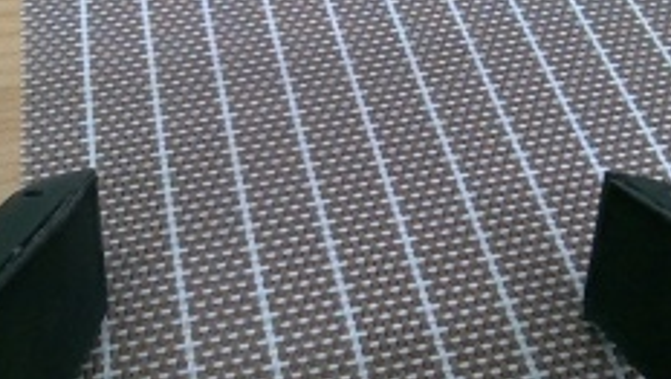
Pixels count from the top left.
Find the distance between the placemat near (345, 117) and the spot at (362, 311). Report lengths in centimetres. Leave out the unit.
Answer: 3.7
Find the distance between the spot at (415, 114) and the spot at (545, 296). Report lengths in centimetres. Leave out the unit.
Answer: 4.0
Find the distance between the spot at (221, 227) and the spot at (1, 59). Report lengths in centimetres. Leave out the unit.
Answer: 5.9
Find the distance between the spot at (623, 377) and the spot at (50, 282). Report lengths in centimetres. Leave out the unit.
Answer: 8.4
